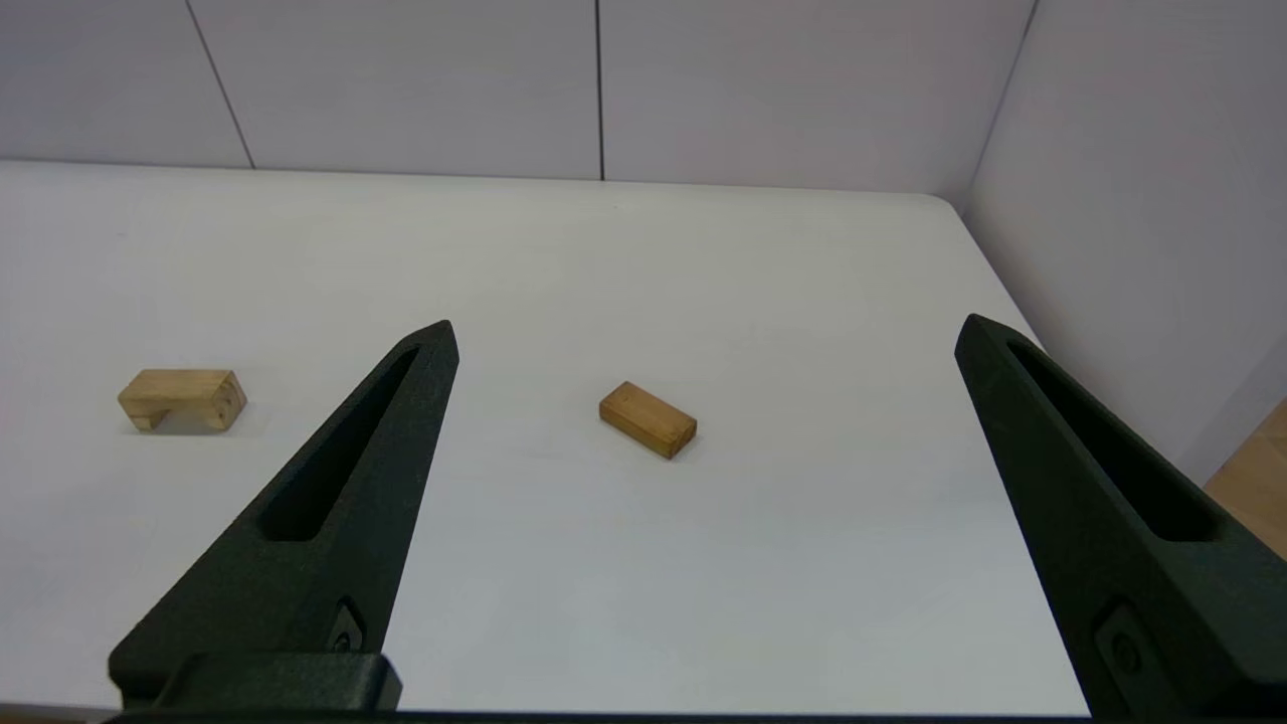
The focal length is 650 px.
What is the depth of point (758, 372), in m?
0.483
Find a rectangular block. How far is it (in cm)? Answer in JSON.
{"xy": [636, 413], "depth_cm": 42.8}
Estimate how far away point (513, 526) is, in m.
0.375
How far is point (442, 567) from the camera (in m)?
0.354
